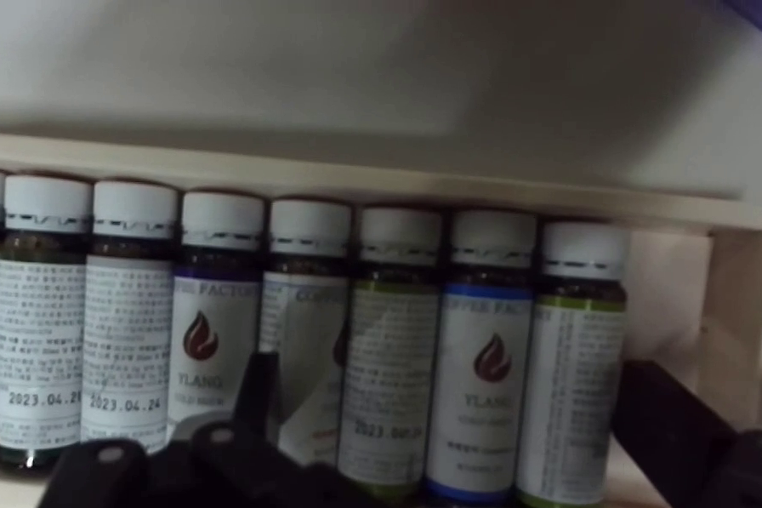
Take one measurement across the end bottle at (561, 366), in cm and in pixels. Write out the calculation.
Physical span ≈ 2.2 cm
Edges: (529, 363), (620, 373)
Span in the image = √((620 - 529)² + (373 - 363)²) = 92 px
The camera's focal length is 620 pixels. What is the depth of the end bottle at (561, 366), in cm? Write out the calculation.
Distance = focal length · physical span / span in the image = 620 · 2.2 / 92 = 14.8 cm
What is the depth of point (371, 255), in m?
0.16
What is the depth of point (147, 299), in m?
0.16
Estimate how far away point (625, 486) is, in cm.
17.6
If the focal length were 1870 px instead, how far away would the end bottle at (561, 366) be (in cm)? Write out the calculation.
Distance = focal length · physical span / span in the image = 1870 · 2.2 / 92 = 44.7 cm
